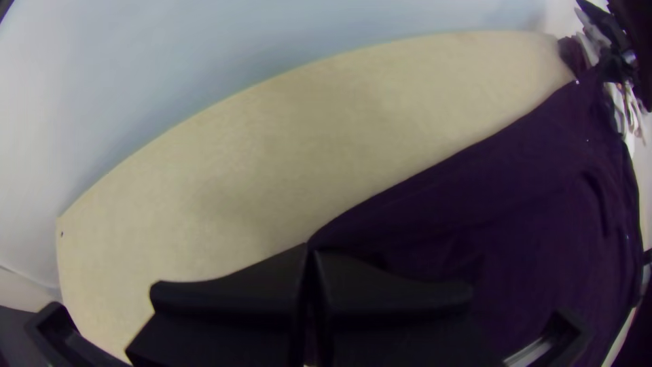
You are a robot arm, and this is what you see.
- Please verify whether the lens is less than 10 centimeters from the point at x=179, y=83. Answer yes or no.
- No.
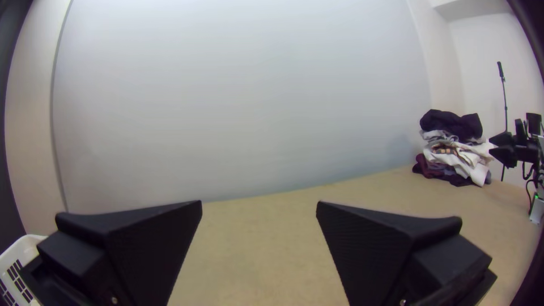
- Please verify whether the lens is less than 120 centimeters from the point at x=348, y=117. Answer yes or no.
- Yes.
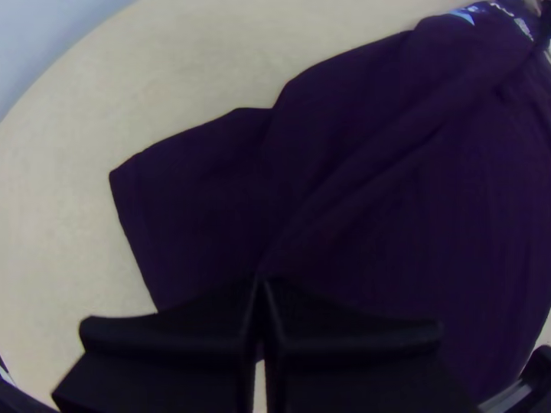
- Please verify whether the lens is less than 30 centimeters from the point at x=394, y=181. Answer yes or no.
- Yes.
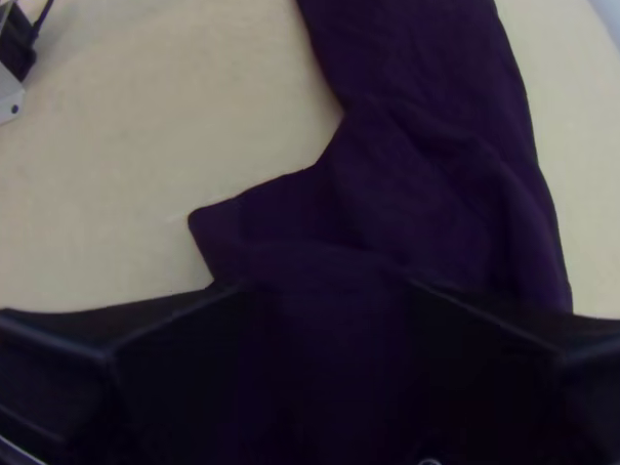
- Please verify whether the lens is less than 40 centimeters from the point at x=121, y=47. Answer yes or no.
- Yes.
